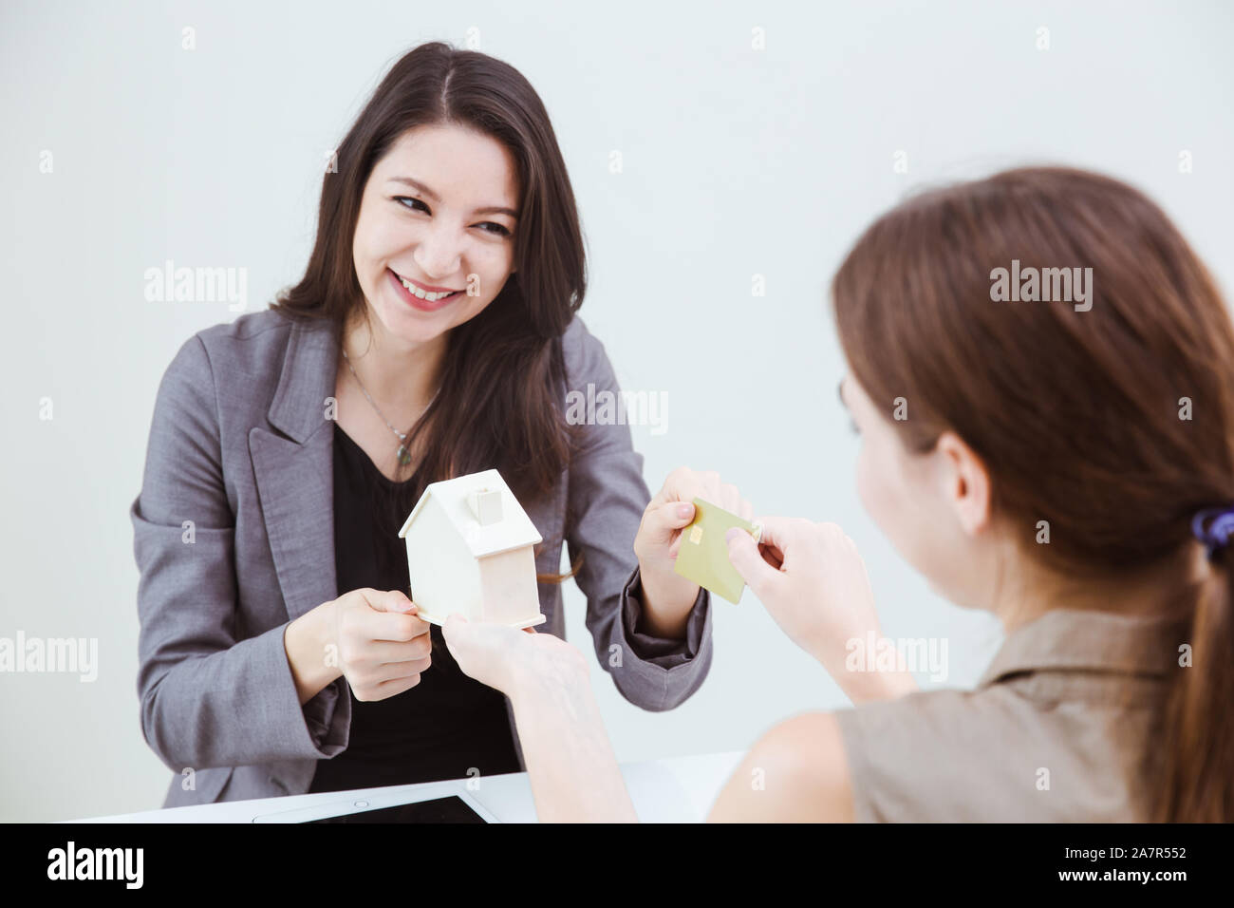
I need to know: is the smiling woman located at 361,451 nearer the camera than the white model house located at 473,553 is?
no
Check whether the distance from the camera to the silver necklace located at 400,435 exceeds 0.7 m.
yes
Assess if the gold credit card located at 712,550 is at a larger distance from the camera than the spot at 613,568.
no
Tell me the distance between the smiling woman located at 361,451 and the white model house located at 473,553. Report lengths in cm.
approx. 26.8 cm
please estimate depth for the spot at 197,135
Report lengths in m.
approx. 1.266 m
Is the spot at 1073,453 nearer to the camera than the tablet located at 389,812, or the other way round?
the spot at 1073,453
